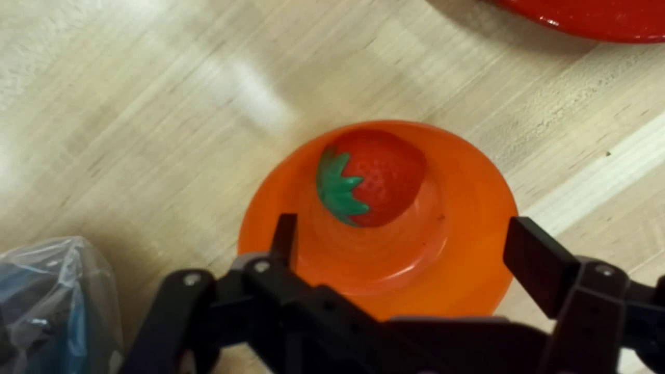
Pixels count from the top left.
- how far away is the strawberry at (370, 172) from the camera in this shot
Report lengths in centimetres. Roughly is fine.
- 17 centimetres, roughly.
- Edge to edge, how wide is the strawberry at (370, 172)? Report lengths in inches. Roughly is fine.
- Around 2 inches, I'd say.
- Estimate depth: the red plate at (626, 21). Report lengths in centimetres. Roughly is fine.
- About 15 centimetres.
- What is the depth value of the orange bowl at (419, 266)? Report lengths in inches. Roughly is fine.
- I'd estimate 8 inches.
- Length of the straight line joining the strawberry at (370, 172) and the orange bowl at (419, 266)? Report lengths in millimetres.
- My estimate is 70 millimetres.
